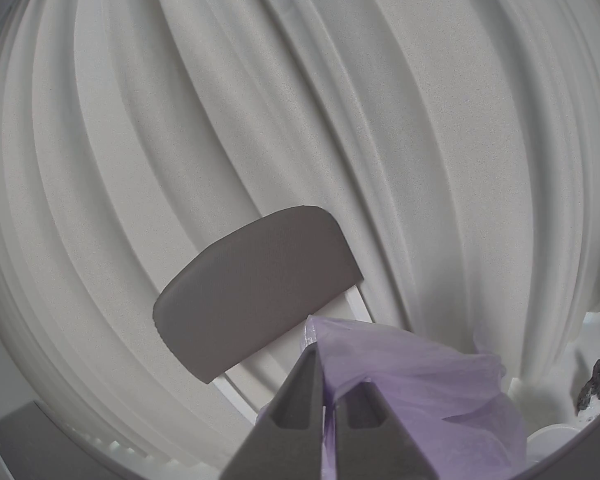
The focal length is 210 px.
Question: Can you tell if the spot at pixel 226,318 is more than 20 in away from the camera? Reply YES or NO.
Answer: NO

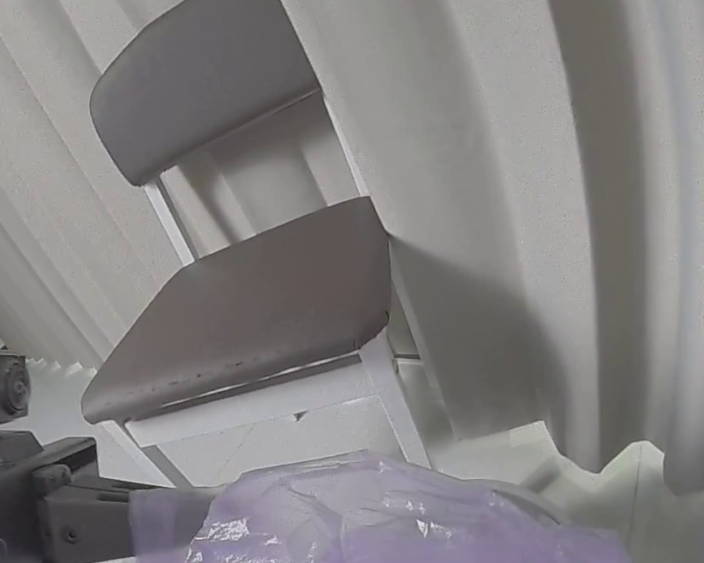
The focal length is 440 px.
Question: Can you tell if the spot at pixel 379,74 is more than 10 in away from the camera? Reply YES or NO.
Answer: YES

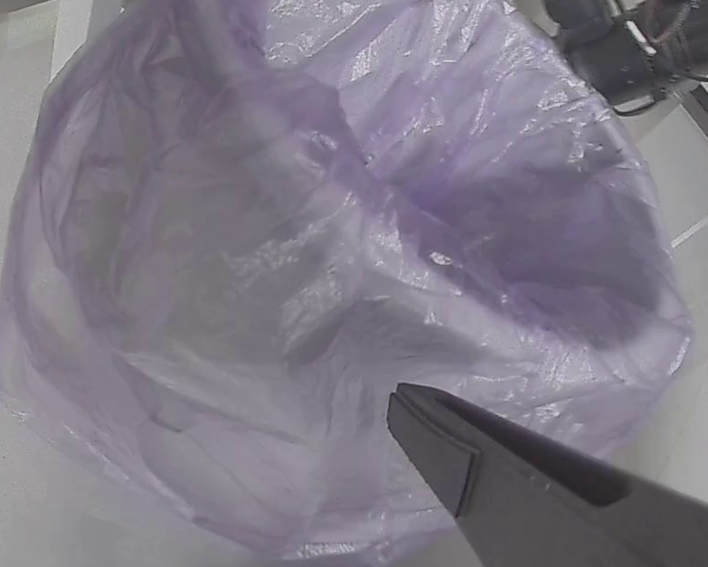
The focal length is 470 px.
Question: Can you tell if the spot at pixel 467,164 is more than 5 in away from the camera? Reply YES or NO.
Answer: YES

